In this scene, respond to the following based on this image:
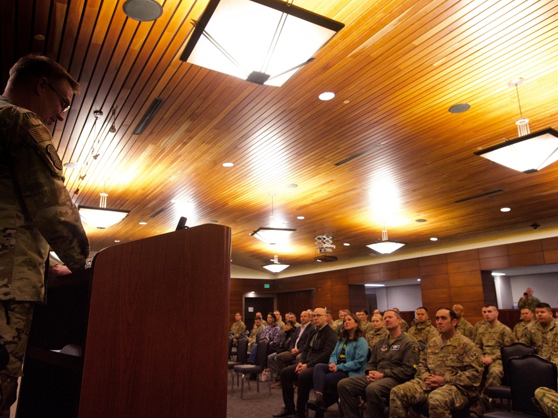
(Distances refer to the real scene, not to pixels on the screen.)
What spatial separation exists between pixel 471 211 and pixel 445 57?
6.15 metres

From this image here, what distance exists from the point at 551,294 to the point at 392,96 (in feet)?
42.7

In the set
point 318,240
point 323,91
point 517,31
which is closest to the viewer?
point 517,31

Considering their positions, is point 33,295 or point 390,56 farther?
point 390,56

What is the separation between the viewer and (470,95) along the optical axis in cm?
468

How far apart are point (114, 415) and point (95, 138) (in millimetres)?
5463

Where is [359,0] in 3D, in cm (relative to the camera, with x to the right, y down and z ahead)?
(67, -173, 335)

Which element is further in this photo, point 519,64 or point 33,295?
point 519,64

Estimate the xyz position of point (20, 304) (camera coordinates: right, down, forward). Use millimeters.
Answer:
(-708, 262, 1119)

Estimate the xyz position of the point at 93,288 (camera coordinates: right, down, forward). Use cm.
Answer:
(-52, 22, 114)

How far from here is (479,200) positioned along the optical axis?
8.49 m

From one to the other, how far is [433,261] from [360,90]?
9.58 metres

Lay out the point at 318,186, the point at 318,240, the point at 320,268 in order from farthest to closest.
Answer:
1. the point at 320,268
2. the point at 318,240
3. the point at 318,186

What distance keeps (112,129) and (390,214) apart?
6.57m

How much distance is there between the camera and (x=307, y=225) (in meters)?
10.7

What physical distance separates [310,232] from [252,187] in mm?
4048

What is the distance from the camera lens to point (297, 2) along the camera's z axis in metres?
3.42

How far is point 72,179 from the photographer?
24.9 feet

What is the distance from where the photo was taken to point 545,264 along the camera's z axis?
10620mm

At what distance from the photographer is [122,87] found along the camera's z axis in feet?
14.9

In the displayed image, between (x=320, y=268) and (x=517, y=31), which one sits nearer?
(x=517, y=31)

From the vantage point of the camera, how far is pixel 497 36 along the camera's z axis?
12.2 feet

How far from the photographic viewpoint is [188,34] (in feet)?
12.2
